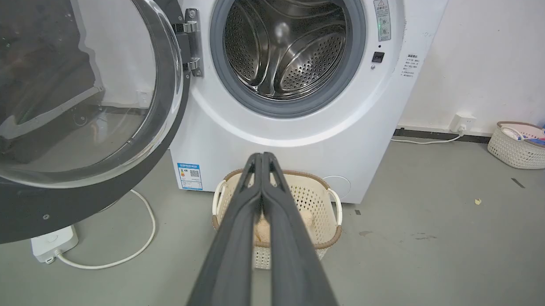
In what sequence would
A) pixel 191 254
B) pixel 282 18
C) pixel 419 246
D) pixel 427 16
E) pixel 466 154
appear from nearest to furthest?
pixel 427 16
pixel 191 254
pixel 419 246
pixel 282 18
pixel 466 154

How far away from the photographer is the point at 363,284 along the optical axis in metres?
0.544

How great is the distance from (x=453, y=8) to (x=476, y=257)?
3.064ft

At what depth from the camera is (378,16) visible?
0.426 metres

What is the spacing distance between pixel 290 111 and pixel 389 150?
73.6 cm

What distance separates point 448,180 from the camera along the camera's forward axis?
90.7 centimetres

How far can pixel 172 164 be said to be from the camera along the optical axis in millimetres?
853

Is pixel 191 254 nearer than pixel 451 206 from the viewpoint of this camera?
Yes

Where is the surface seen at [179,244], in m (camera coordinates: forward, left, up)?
(0.588, 0.255, -0.252)

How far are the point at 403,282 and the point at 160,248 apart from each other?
25.22 inches

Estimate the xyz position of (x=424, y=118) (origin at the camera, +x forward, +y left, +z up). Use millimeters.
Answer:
(1123, -797, 182)

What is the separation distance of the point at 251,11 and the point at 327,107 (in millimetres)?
411

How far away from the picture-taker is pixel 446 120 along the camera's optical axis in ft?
3.695

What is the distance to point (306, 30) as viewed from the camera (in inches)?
29.97

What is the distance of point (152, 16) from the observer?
276mm

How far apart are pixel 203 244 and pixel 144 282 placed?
0.156 m

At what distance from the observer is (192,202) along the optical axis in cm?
71.0

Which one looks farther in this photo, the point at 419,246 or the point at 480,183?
the point at 480,183

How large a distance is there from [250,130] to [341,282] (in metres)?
0.454

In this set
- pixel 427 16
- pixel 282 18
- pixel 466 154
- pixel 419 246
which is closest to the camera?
pixel 427 16

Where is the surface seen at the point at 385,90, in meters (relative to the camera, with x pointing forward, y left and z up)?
(0.495, -0.261, 0.144)

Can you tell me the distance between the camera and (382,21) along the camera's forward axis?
431mm

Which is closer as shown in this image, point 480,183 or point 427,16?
point 427,16
